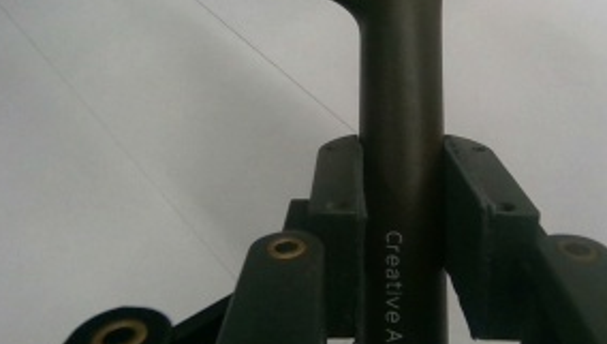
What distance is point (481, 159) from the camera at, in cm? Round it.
Point (481, 159) sits about 9 cm away.

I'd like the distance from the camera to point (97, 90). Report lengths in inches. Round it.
The camera is 11 in from point (97, 90).

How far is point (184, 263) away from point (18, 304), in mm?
My estimate is 67 mm.

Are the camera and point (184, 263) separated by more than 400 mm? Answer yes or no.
No.

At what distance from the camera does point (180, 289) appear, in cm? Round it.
Depth: 21 cm.

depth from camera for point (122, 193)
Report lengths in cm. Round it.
Looks like 23 cm.

